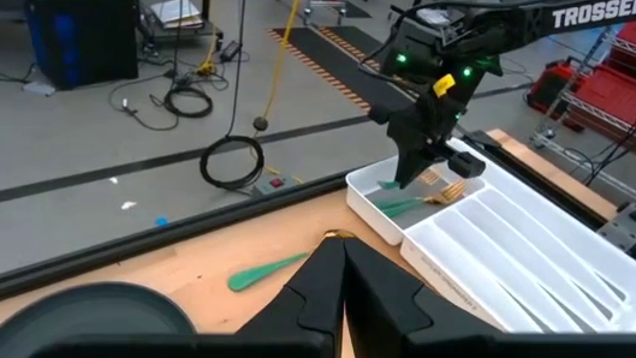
Please tell me the depth of point (340, 79) as seen from the camera.
Answer:
300 cm.
Please tell me the depth of point (382, 123) as seen from the camera.
Answer:
59 cm.
Please tell me the depth of point (152, 185) as seen from the camera.
Answer:
173 cm.
Please tell me the depth of point (63, 262) as seen from the camera.
Answer:
41 cm.
Please tell me the depth of point (275, 59) as seen from the camera.
Answer:
301 cm.
Please tell me the depth of point (242, 99) as seen from the camera.
Answer:
247 cm.
Where along the depth axis is point (83, 198), counting from the camera?
Answer:
158 cm.
